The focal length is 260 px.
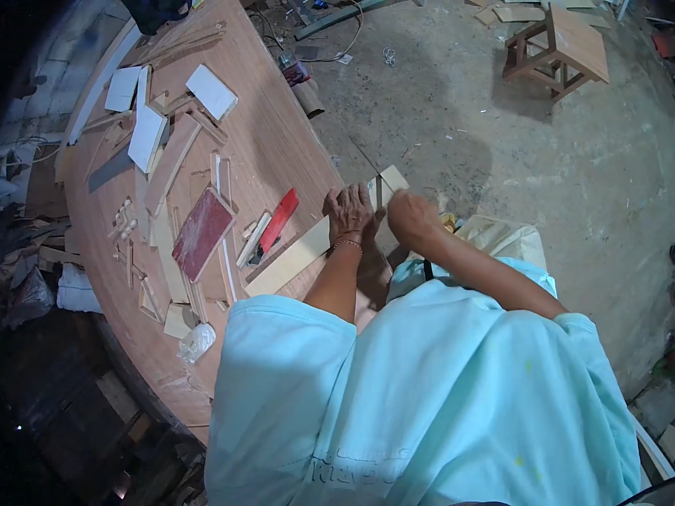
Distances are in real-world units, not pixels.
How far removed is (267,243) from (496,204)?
112.0cm

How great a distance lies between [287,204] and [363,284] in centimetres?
21.3

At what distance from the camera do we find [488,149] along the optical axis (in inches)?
40.78

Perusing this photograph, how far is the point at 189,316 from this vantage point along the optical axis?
62.3 centimetres

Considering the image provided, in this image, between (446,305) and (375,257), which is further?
(375,257)

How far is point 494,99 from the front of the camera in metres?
0.960

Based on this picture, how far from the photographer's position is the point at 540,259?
484 mm

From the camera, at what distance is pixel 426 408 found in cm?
14.1

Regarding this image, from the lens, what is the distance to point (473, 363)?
17.2 cm

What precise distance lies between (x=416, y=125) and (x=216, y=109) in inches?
36.98

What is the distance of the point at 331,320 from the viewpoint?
25.7 centimetres

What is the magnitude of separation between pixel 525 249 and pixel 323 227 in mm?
458

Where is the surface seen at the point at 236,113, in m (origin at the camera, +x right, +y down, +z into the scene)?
(-0.229, -0.299, 0.475)

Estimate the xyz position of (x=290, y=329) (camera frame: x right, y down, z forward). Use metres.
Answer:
(-0.044, 0.068, 0.227)

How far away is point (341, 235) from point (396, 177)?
14.4 centimetres

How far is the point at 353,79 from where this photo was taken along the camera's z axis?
1.072 meters

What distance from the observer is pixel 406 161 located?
3.750 ft

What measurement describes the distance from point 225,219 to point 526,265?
0.588m

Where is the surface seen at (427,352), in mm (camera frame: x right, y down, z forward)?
(69, 78, 184)
